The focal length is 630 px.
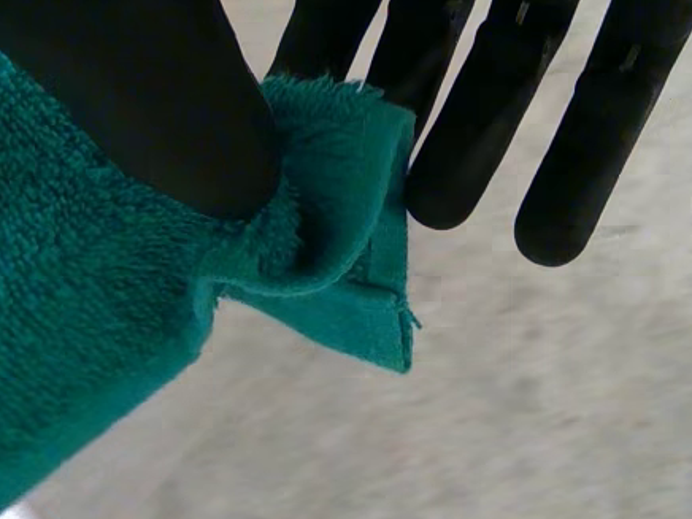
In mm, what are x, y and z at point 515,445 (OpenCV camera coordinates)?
(144, 158, 533)

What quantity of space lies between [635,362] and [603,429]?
63 mm

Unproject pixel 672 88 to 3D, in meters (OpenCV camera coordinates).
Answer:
(0.317, -0.167, 0.594)

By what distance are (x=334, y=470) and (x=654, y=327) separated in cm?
30.7

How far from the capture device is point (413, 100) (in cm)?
13.6

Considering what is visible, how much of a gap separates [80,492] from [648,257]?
575mm

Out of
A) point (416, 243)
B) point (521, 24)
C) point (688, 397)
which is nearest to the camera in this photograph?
point (521, 24)

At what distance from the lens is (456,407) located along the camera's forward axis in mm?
553

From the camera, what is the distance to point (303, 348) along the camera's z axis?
600 millimetres

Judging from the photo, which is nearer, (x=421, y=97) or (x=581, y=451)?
(x=421, y=97)

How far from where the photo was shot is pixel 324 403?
58.0 centimetres

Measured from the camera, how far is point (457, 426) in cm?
54.8

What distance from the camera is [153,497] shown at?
59.0 cm

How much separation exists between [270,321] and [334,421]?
0.12 metres

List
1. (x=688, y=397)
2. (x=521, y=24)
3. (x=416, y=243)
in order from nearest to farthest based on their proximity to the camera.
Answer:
(x=521, y=24) < (x=688, y=397) < (x=416, y=243)

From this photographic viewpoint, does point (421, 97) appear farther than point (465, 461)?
No

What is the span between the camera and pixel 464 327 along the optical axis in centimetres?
57.2

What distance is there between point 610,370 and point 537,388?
0.209 feet

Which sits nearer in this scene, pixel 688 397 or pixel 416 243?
pixel 688 397

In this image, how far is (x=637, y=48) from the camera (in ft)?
0.38

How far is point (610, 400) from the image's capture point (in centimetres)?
52.6

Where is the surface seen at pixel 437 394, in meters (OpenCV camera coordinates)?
(0.082, 0.120, 0.560)

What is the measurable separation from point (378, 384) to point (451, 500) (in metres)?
0.12
